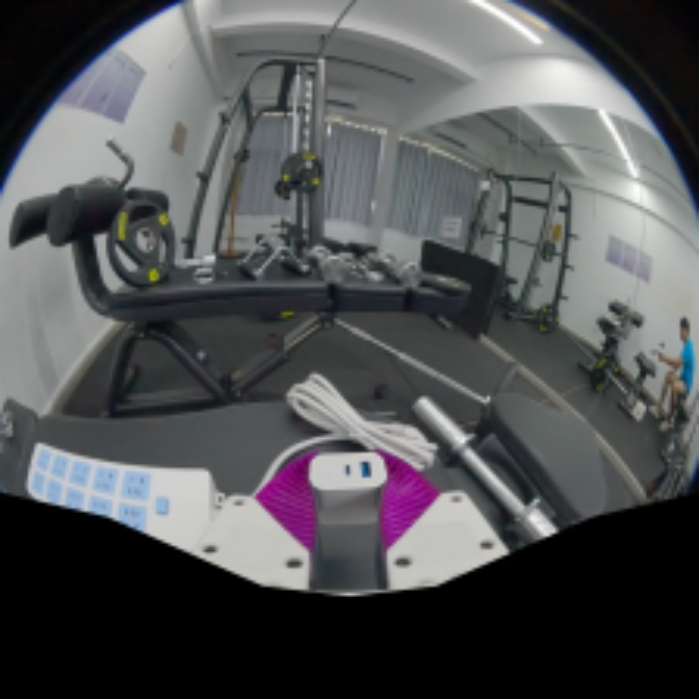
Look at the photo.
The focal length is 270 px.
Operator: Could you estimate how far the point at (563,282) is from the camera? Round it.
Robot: 326 centimetres.
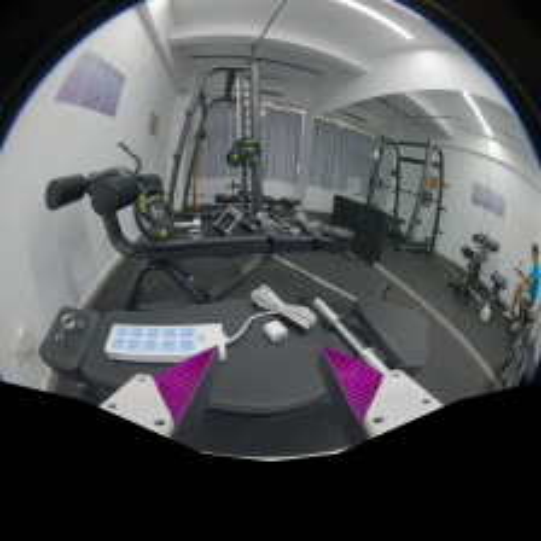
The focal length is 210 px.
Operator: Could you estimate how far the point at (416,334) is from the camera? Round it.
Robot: 57 centimetres.
